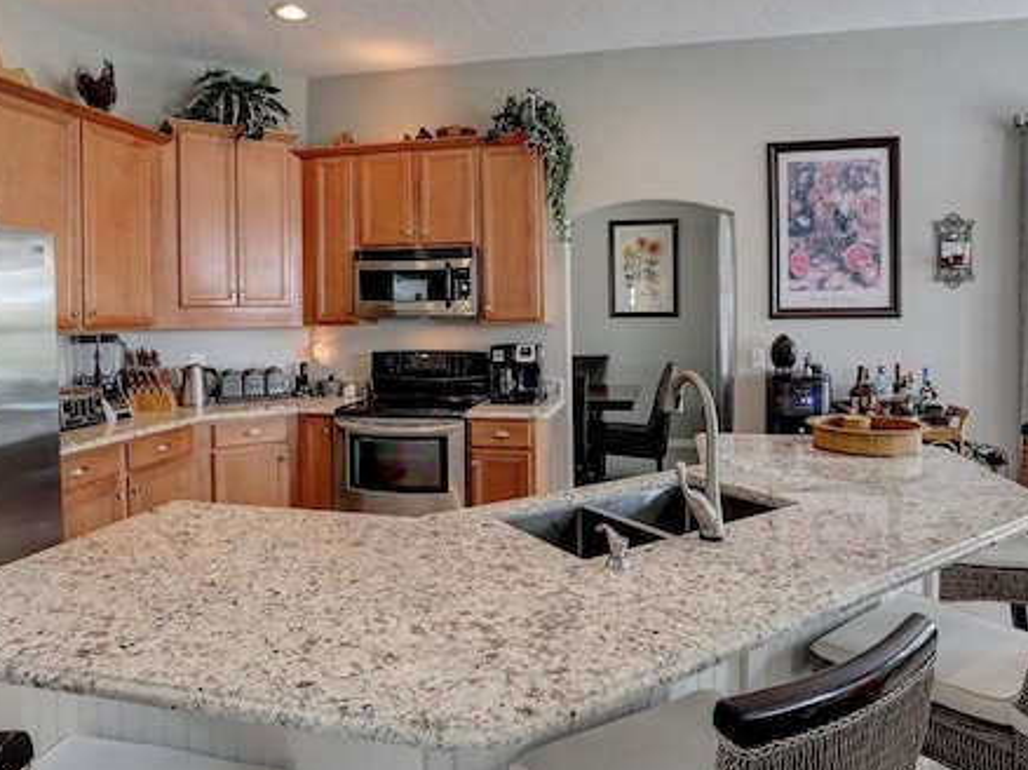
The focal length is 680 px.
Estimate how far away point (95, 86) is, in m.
3.426
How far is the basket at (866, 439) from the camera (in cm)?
219.3
